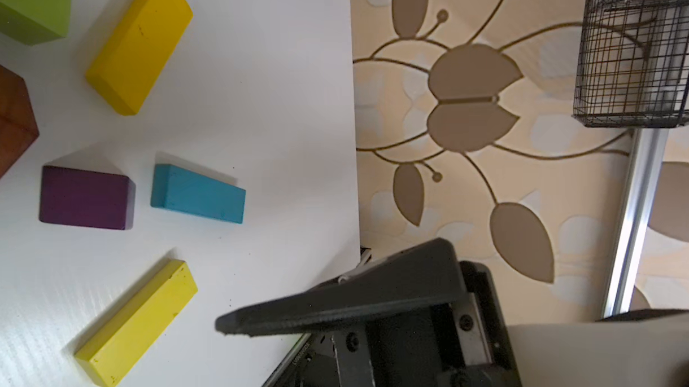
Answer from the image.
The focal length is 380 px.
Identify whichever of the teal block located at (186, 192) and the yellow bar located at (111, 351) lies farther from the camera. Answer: the teal block
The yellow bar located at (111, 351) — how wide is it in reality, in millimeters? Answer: 31 mm
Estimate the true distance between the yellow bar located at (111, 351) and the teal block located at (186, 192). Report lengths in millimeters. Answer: 111 mm
